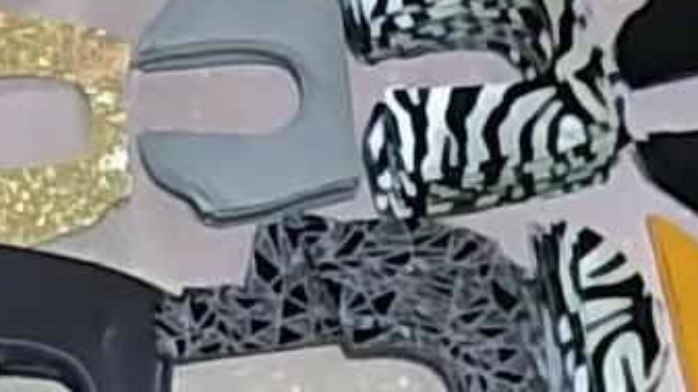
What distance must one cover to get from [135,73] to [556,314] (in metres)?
0.262

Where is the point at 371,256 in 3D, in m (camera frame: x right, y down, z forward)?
(0.011, 0.030, 0.629)

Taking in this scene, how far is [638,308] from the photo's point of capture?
64.8cm

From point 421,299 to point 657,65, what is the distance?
234 mm

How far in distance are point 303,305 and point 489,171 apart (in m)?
0.121

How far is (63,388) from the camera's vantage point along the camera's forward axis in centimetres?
59.8

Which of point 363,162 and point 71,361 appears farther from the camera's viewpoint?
point 363,162

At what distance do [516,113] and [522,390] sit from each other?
0.149m

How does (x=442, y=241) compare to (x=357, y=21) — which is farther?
(x=357, y=21)

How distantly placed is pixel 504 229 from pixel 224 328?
0.172m

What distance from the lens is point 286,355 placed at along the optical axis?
0.633m

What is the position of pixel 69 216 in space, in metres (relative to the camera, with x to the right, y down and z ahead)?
(-0.148, 0.011, 0.642)

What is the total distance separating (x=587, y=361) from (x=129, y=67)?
28.9cm

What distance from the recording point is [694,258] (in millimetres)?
686

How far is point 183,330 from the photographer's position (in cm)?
60.7

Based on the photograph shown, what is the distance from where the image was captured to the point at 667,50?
755 mm

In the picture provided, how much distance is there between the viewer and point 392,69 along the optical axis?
0.737m

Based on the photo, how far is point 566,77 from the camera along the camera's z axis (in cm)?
68.6

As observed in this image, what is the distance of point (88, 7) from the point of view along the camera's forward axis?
2.412 feet

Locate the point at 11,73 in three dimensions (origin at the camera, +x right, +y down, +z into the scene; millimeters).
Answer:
(-188, -68, 673)

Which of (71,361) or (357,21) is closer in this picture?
(71,361)
